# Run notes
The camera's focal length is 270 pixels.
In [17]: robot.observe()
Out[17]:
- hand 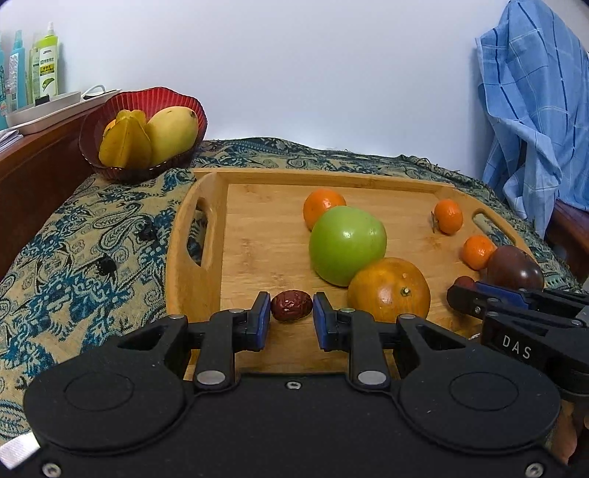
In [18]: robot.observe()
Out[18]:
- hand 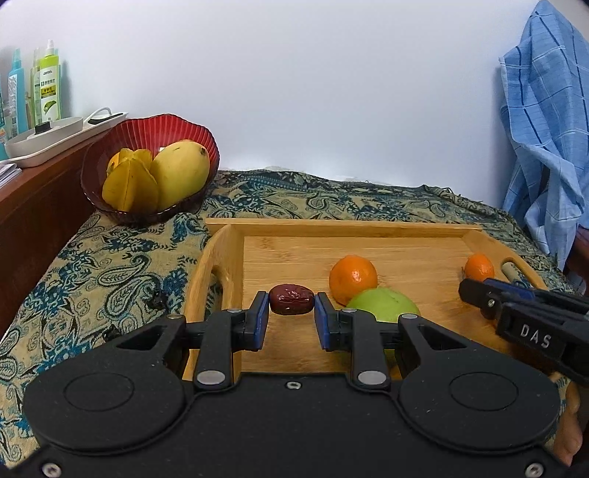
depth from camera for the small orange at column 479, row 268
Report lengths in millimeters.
239mm.
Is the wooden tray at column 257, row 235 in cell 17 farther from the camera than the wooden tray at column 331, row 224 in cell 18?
No.
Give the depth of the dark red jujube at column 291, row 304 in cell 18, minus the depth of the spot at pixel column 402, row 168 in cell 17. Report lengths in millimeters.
-373mm.
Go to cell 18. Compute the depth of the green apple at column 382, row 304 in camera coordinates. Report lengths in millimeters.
164mm.
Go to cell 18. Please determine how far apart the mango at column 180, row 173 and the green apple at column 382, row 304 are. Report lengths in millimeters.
285mm.
